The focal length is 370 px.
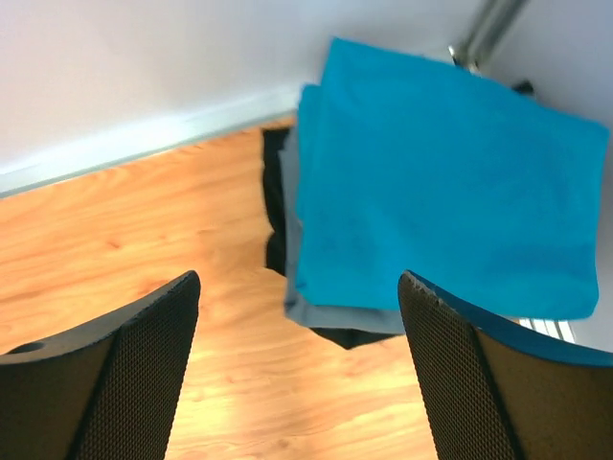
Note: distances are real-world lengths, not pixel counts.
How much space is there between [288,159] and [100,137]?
0.22 m

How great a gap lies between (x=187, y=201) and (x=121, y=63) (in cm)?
15.2

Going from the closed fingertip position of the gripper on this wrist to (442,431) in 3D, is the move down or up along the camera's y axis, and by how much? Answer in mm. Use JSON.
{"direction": "down", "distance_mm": 37}

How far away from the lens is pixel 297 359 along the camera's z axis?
38.3 centimetres

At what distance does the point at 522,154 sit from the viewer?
273 millimetres

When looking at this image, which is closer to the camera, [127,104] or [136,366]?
[136,366]

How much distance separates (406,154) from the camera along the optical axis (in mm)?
280

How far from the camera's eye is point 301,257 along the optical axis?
27.5cm

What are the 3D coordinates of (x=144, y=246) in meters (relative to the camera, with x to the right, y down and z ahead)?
(-0.175, 0.020, 0.409)

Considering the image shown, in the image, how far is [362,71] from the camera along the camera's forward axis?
0.30 meters

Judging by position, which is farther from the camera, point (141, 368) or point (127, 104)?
point (127, 104)

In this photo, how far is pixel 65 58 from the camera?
28.9 cm

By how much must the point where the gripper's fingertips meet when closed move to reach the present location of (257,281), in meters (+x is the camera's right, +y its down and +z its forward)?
(-0.047, 0.036, 0.247)

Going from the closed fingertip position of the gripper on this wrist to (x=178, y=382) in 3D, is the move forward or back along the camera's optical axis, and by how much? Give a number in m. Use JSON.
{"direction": "back", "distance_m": 0.028}

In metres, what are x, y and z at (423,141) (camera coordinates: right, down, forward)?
(0.092, -0.066, 0.281)

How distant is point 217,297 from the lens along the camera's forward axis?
397mm

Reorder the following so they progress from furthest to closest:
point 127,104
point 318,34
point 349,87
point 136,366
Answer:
point 127,104 → point 318,34 → point 349,87 → point 136,366

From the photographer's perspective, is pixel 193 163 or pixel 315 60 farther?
pixel 193 163

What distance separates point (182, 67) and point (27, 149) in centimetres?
20.6

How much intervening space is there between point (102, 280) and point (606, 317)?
1.682 feet

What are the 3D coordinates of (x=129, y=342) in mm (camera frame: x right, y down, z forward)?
(-41, 27, 87)

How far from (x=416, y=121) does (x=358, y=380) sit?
256mm

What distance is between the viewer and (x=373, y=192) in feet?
0.91

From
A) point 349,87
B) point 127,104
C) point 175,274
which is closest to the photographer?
point 349,87

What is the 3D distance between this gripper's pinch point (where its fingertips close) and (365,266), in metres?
0.13

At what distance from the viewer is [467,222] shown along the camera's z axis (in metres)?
0.27

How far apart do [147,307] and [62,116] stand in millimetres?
347
